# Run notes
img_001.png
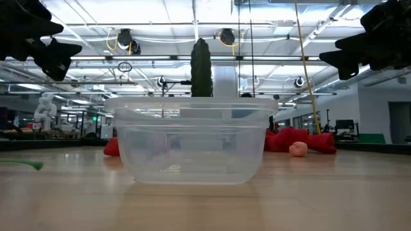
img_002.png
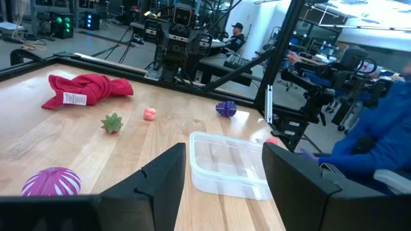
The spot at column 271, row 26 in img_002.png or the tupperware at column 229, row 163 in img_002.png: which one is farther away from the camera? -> I think the spot at column 271, row 26 in img_002.png.
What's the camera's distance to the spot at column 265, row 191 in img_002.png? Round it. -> The camera is 34 cm from the spot at column 265, row 191 in img_002.png.
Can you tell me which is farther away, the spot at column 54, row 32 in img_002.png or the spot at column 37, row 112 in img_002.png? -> The farther one is the spot at column 54, row 32 in img_002.png.
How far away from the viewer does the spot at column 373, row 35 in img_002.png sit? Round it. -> 336 cm.
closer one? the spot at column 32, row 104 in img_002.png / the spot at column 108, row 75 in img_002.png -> The spot at column 32, row 104 in img_002.png, it seems.
